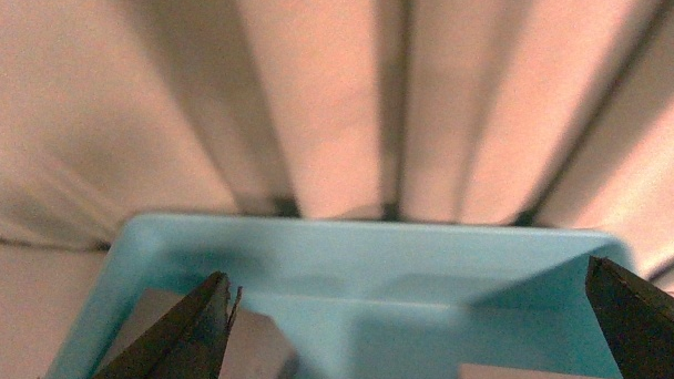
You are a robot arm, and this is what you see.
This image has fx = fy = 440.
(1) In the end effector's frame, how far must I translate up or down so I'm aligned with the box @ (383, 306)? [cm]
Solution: down: 18.6 cm
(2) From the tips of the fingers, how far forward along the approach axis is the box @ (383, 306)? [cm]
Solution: 16.7 cm
